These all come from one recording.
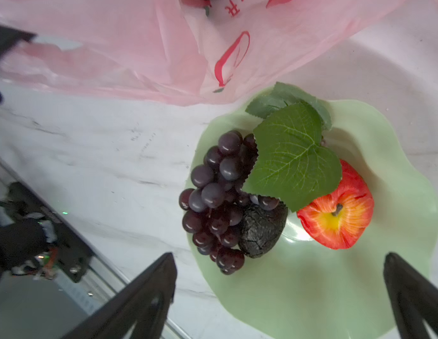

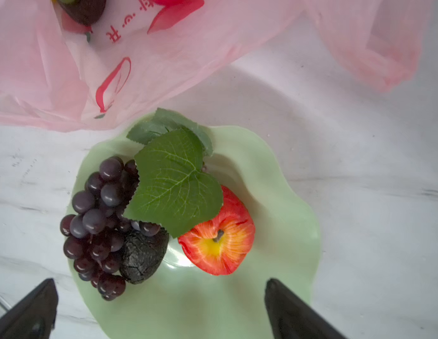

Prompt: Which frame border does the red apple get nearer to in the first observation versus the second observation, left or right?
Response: Right.

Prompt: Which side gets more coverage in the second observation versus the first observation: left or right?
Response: Right.

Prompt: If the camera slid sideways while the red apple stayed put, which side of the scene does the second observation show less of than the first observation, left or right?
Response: Left.

